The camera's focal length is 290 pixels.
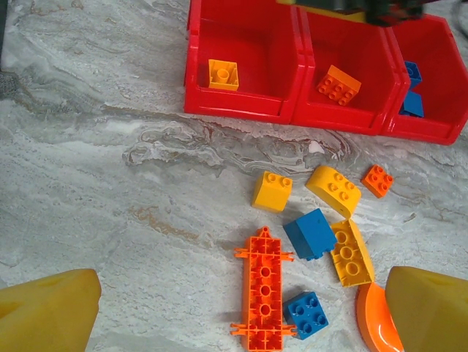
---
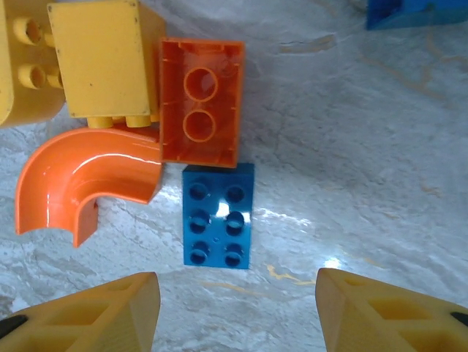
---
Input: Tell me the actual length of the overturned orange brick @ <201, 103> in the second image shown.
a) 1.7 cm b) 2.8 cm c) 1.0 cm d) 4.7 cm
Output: d)
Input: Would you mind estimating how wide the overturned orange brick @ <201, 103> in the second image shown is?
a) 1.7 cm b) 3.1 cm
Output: b)
